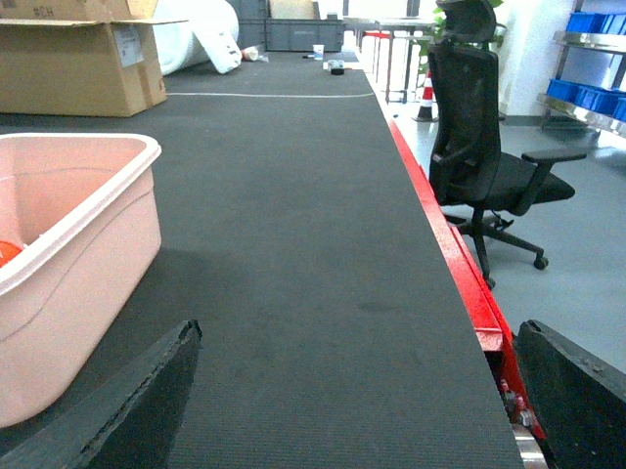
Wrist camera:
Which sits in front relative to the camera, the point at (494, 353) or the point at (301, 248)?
The point at (494, 353).
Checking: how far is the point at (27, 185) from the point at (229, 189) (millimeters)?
308mm.
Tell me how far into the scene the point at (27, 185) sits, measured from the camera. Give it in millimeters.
496mm.
